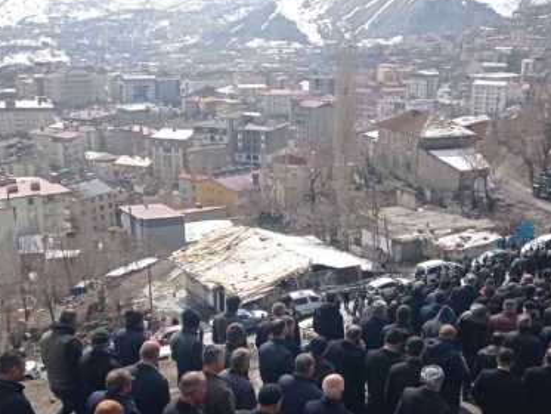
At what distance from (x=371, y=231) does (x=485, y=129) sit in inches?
746

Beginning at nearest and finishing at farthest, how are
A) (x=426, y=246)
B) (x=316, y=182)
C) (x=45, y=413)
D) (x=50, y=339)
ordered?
(x=50, y=339) → (x=45, y=413) → (x=426, y=246) → (x=316, y=182)

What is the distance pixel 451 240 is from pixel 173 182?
34.9 meters

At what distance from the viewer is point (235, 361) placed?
16.8 ft

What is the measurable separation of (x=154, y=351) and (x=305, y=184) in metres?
36.2

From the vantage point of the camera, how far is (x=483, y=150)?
37.9 metres

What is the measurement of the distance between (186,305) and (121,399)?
19331 mm

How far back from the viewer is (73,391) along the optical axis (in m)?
5.63

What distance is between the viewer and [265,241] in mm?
22829

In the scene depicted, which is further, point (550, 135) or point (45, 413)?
point (550, 135)

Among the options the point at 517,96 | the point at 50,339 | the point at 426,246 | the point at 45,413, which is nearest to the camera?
the point at 50,339

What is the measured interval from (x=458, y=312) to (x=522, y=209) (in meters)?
23.1

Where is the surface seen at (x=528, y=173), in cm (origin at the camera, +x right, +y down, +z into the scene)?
(1343, -177, 3464)

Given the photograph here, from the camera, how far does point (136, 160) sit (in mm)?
61240

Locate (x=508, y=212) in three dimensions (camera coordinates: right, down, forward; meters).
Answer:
(10.55, 0.24, 29.53)

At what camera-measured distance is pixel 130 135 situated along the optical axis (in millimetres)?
68855

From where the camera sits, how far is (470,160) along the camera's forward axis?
111 feet

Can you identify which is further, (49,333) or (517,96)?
(517,96)

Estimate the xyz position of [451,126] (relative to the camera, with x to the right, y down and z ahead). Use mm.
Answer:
(9941, -4554, 37162)

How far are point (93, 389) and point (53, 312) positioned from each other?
2107 centimetres

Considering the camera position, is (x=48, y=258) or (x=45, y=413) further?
(x=48, y=258)

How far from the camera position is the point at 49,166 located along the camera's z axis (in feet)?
205

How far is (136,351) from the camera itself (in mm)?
6253
